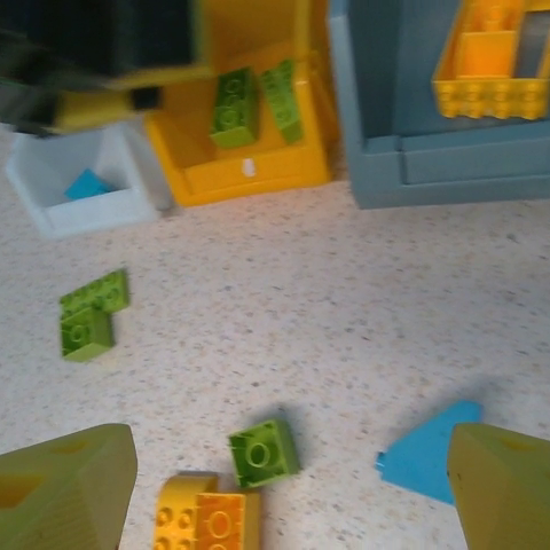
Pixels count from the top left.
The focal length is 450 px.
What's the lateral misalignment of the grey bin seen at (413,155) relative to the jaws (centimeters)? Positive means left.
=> -7
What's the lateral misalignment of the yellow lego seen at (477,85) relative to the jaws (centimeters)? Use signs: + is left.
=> -11
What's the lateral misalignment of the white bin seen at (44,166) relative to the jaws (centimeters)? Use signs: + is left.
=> 21
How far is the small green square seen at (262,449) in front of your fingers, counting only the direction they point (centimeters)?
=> 12
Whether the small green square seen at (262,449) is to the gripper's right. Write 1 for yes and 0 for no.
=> 0
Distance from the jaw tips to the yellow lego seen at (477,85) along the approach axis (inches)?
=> 9
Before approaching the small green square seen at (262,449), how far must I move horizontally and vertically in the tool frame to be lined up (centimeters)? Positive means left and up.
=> 1, -13
